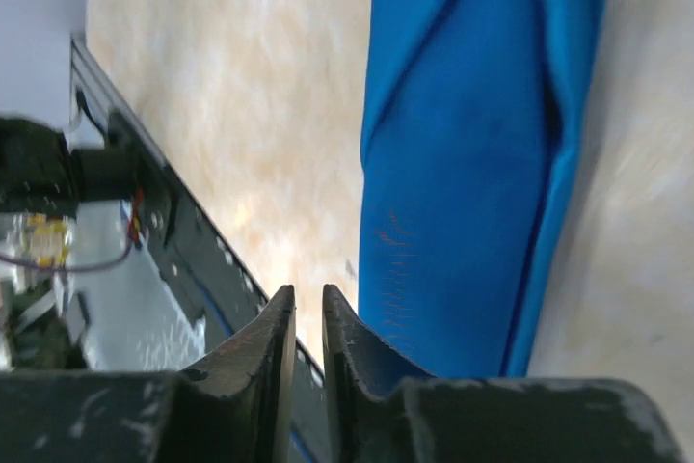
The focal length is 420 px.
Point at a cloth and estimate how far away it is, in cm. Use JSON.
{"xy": [480, 63], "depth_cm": 15.1}
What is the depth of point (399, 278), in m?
0.192
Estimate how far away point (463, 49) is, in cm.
15.4
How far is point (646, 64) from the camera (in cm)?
13.1
